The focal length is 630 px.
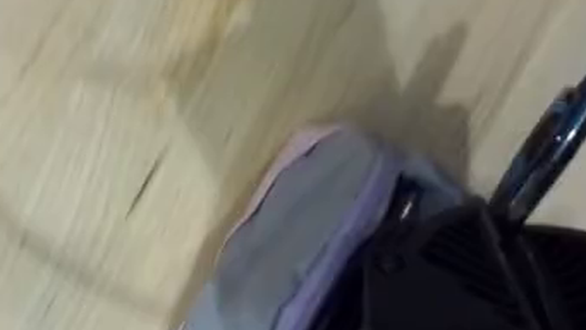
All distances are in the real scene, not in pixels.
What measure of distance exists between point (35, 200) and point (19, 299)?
4.7cm

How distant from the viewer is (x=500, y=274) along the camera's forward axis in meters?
0.151

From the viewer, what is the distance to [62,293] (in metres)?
0.297

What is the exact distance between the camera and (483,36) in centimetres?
30.2

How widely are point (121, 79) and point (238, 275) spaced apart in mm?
102

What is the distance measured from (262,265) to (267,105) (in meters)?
0.083

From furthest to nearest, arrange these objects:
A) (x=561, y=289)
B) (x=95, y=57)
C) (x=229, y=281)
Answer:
1. (x=95, y=57)
2. (x=229, y=281)
3. (x=561, y=289)

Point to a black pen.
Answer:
[555,143]

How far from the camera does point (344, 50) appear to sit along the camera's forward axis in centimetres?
29.5

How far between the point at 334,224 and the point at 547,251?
8.6 centimetres

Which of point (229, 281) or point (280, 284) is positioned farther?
point (229, 281)

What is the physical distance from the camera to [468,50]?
302mm

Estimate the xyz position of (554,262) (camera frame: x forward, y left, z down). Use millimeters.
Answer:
(157, -68, 25)

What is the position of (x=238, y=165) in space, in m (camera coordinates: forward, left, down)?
(0.297, 0.025, 0.001)

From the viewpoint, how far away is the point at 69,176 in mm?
289

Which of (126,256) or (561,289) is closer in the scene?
(561,289)

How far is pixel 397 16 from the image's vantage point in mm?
296

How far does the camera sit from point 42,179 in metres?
0.288
